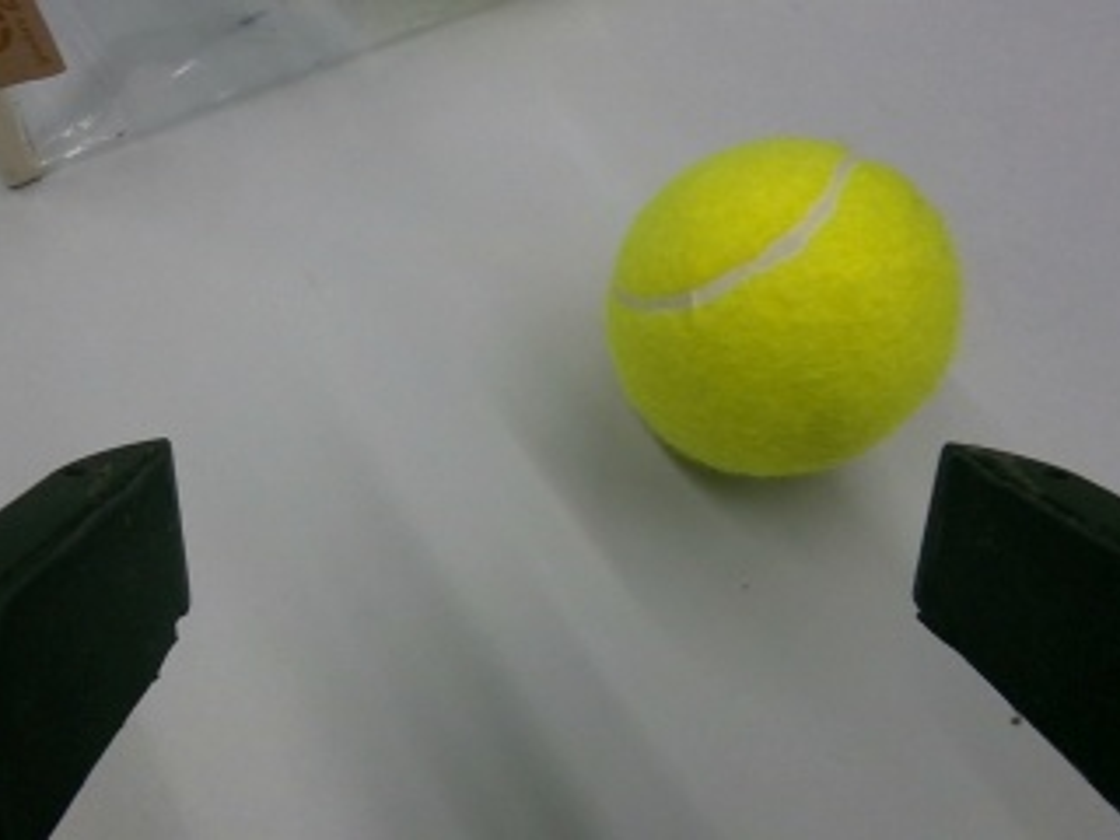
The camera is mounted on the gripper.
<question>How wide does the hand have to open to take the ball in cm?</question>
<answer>6.2</answer>
